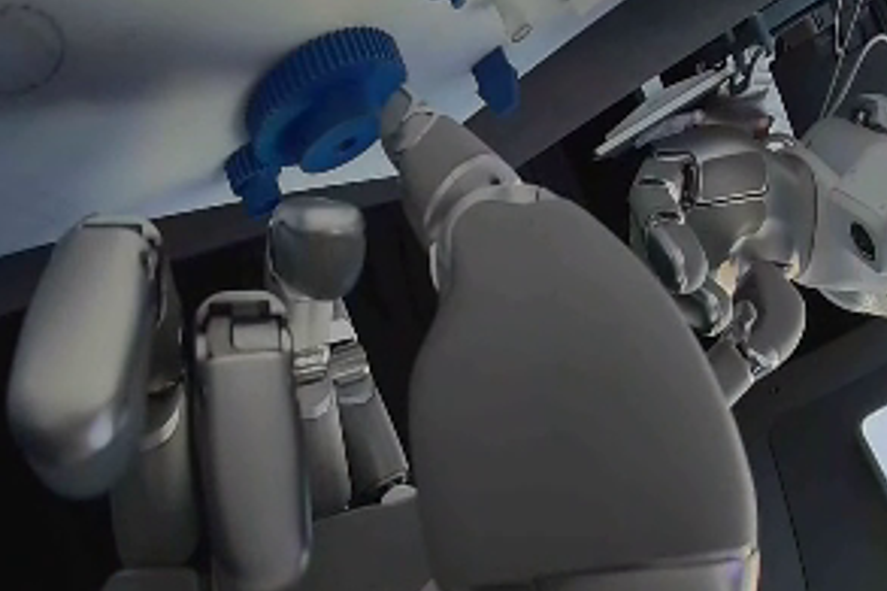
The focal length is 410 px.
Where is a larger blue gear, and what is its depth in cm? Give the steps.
Position in the image: (322, 104)
Edge pixels: (248, 142), (403, 64)
Size in pixels = sqrt((403 - 248)**2 + (142 - 64)**2) = 174 px
Real size ~ 5.6 cm
Depth = focal length * real size / size in pixels = 410 * 5.6 / 174 = 13.2 cm
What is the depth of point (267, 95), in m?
0.116
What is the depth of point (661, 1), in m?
0.231
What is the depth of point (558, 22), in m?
0.189
